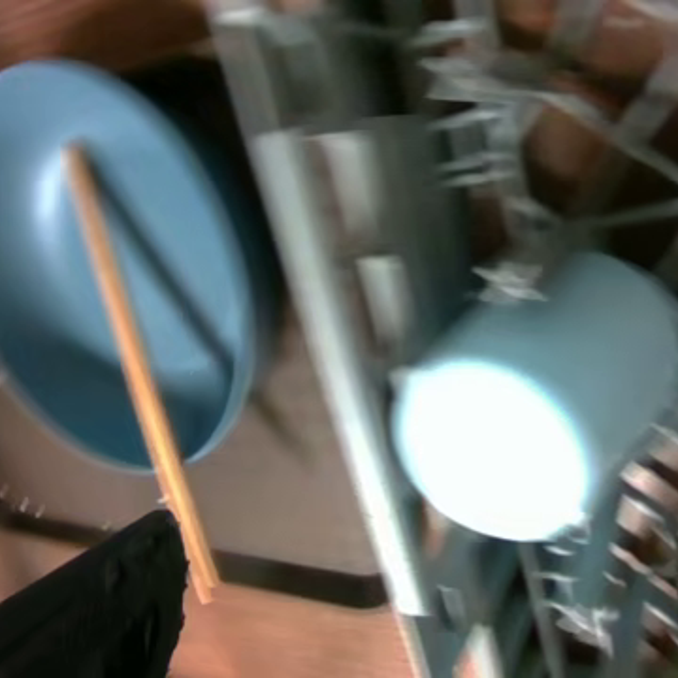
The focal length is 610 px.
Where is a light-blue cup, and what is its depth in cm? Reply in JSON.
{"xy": [537, 394], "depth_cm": 14.8}
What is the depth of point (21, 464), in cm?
46.3
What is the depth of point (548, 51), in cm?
21.5
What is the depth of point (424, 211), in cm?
22.0
